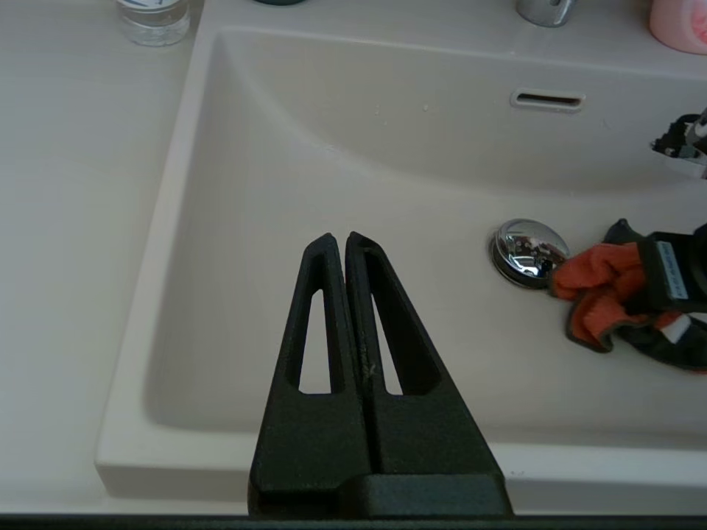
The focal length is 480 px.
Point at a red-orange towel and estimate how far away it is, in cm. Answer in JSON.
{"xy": [601, 283], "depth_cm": 38.4}
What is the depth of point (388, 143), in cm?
44.7
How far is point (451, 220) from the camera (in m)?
0.45
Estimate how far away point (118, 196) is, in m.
0.35
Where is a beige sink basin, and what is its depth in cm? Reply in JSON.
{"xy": [342, 169], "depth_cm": 45.2}
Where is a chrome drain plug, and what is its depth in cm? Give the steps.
Position in the image: (527, 246)
Endpoints: (494, 231), (553, 269)
Apparent size = sqrt((553 - 494)**2 + (269 - 231)**2) = 70 px
Real size ~ 6.0 cm
Depth = focal length * real size / apparent size = 480 * 6.0 / 70 = 41.1 cm
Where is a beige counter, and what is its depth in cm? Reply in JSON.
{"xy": [11, 221], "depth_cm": 32.7}
